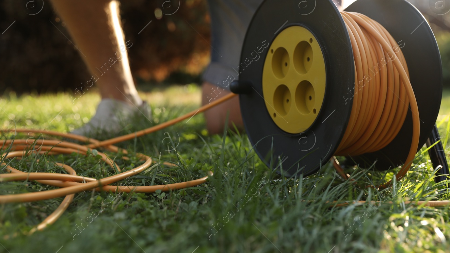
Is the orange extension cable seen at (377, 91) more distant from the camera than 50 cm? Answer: yes
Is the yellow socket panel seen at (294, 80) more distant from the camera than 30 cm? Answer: yes
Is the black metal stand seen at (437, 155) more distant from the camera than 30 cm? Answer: yes
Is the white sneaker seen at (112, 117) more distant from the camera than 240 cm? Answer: no
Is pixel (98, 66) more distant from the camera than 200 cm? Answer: no
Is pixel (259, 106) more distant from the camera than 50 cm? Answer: yes
